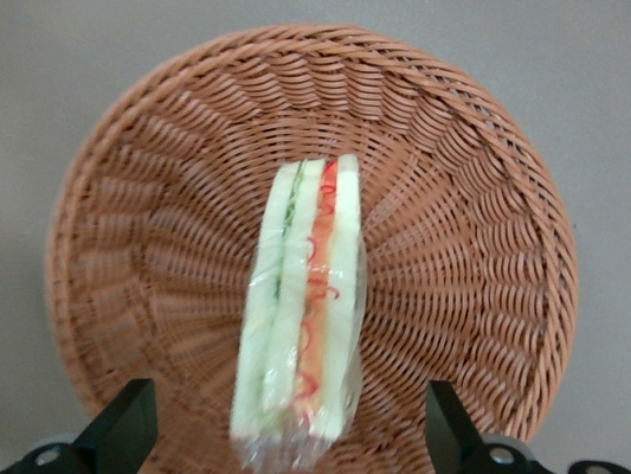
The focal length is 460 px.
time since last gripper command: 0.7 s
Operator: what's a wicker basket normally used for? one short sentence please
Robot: it's normally used for holding or carrying things like food.
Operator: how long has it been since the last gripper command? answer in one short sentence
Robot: it's been 0.7 s since the last gripper command.
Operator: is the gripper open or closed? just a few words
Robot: it's open
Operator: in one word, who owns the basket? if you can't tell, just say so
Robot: unknown
Operator: If I'm looking through this camera, how far away is the sandwich at column 302, row 316?
Robot: 20.0 centimetres.
Operator: Depth to the reddish-brown wicker basket at column 480, row 247, please.
Robot: 27.0 centimetres.
